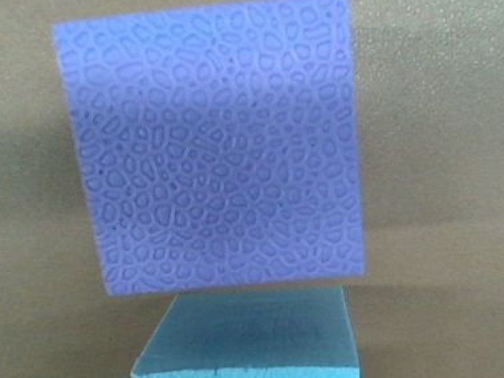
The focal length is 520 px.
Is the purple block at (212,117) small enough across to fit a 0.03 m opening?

no

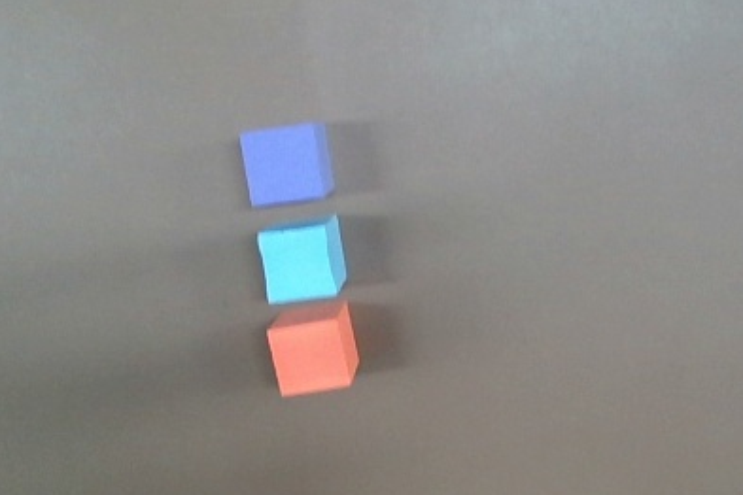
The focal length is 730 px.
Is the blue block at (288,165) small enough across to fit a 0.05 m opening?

no

